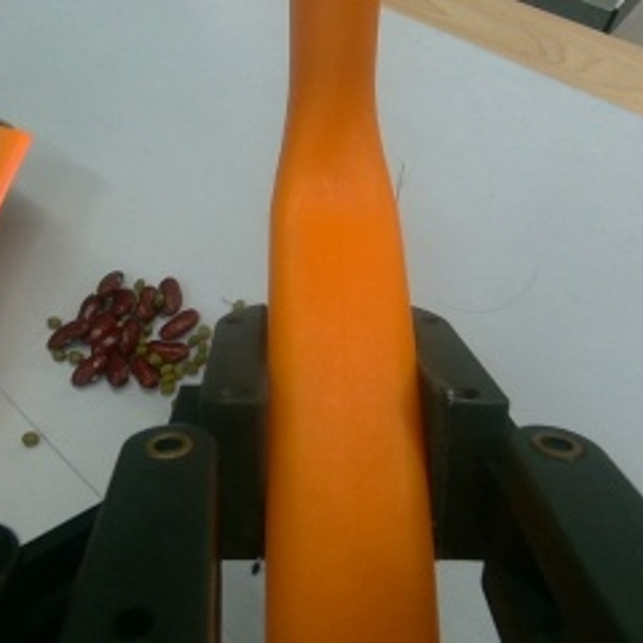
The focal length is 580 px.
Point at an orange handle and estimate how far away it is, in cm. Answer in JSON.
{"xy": [349, 550], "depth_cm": 7.3}
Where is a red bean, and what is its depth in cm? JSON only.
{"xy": [183, 322], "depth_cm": 21.6}
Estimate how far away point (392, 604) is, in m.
0.070
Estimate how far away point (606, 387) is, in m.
0.203
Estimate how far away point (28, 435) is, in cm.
19.4
